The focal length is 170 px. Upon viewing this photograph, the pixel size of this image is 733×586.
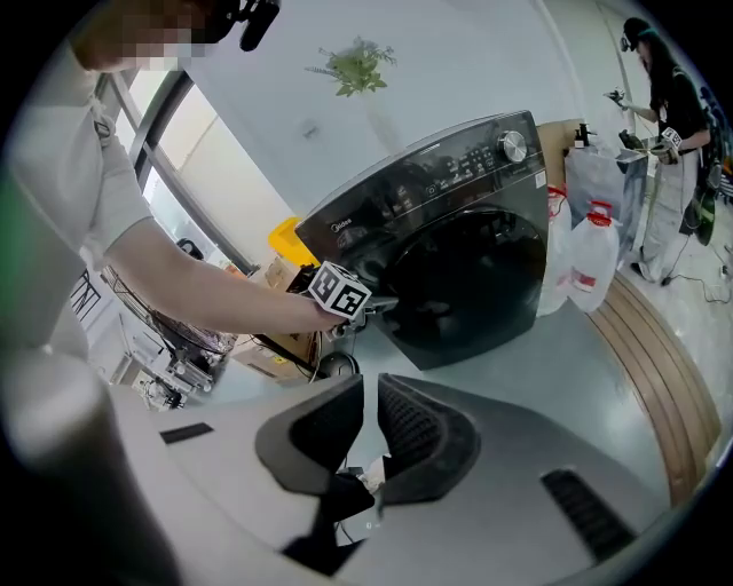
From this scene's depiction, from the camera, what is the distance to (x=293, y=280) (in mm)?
1191

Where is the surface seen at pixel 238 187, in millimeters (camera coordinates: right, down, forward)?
(-1091, -886, 1109)

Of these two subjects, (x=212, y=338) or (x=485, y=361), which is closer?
(x=485, y=361)

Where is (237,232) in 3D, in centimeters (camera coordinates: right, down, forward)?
(-124.3, -56.7, 135.5)

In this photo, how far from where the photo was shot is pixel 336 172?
849mm

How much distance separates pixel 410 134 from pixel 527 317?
3.461 ft

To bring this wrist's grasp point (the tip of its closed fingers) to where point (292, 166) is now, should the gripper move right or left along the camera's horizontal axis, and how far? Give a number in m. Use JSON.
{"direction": "left", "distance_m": 0.430}

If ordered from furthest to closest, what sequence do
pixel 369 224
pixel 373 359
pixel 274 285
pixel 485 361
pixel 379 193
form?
pixel 274 285 > pixel 373 359 > pixel 485 361 > pixel 369 224 > pixel 379 193

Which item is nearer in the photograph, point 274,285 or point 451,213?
point 451,213

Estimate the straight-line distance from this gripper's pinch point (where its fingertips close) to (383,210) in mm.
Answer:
300

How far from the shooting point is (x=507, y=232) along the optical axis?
1.102 feet

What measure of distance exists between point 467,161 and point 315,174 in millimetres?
891

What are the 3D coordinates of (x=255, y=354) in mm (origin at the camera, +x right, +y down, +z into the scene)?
(-758, 412, 1001)

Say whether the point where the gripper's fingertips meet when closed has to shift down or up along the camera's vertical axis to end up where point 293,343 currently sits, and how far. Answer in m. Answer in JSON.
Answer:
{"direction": "down", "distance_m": 0.307}

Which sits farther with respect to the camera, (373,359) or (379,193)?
(373,359)

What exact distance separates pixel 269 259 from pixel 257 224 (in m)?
0.348

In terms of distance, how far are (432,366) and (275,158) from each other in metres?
1.418

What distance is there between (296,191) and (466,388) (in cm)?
138.4

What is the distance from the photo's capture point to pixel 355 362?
3.455 feet

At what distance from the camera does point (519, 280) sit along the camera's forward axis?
0.436 m

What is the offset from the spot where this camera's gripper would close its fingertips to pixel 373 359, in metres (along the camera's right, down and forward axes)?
(0.036, 0.356, 0.903)

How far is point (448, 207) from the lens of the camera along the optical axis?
1.001 feet

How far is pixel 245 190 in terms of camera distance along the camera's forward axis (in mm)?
1130

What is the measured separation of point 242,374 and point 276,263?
1487mm

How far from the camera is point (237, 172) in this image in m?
1.033

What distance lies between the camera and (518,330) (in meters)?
0.623

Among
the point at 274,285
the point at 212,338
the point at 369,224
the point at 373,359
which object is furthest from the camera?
the point at 212,338
